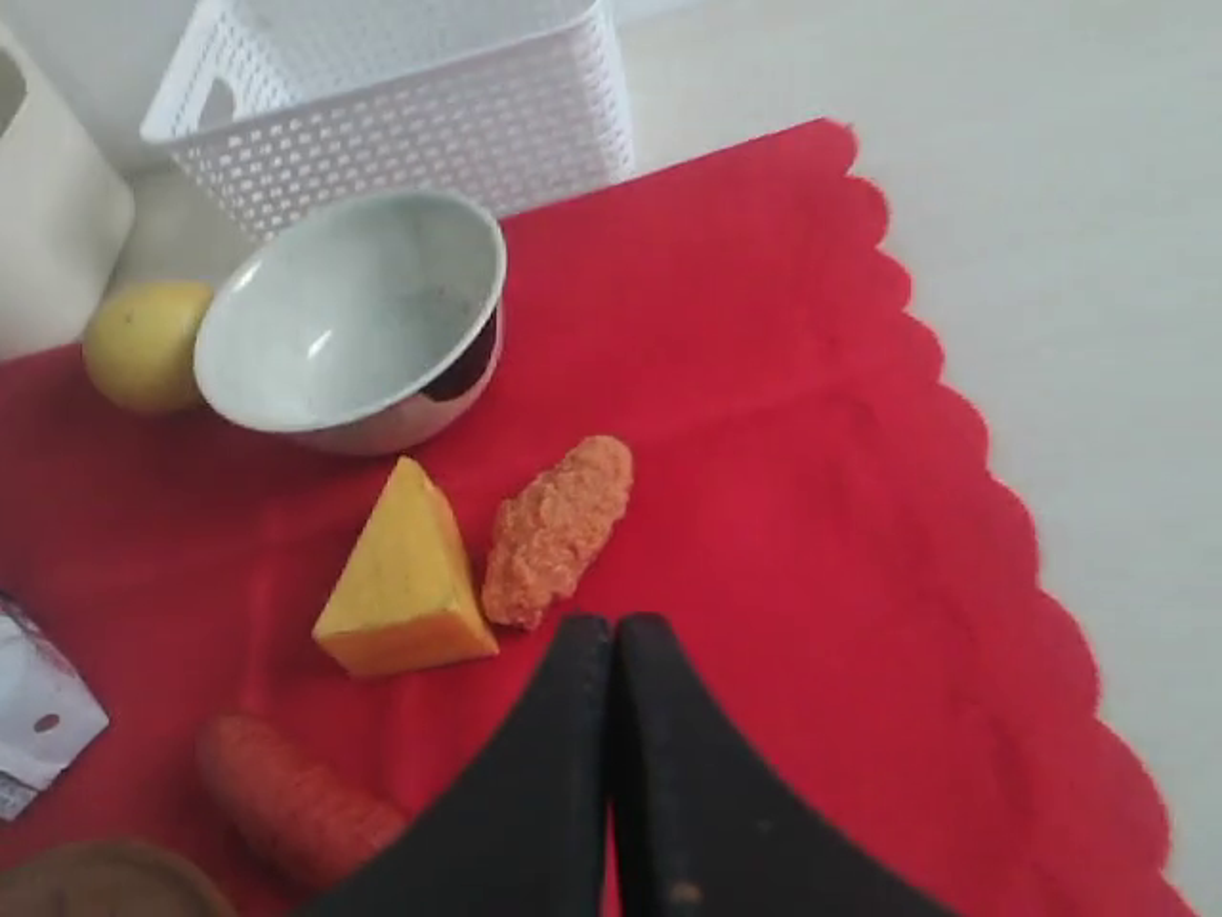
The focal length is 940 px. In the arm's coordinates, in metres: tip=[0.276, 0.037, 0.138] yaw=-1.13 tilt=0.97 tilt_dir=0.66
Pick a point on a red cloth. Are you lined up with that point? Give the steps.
Red cloth: at (804, 442)
Going straight down, the gripper lands at: (781, 872)
Gap right in the image ≈ 0.020 m
Gap up in the image ≈ 0.136 m
Image right, in the arm's axes = (cos(yaw), sin(yaw)) = (cos(-1.13), sin(-1.13)) = (0.427, -0.904)
Image up, in the arm's axes = (-sin(yaw), cos(yaw)) = (0.904, 0.427)
Move = gap right × image right + gap up × image up = 0.020 × (0.427, -0.904) + 0.136 × (0.904, 0.427) = (0.131, 0.040) m
Goal = tip + move = (0.276, 0.037) + (0.131, 0.040) = (0.407, 0.077) m
Distance to move = √(0.131² + 0.040²) = 0.137 m
Lined up (within 0.02 m)? 0.137 ≥ 0.02, so no
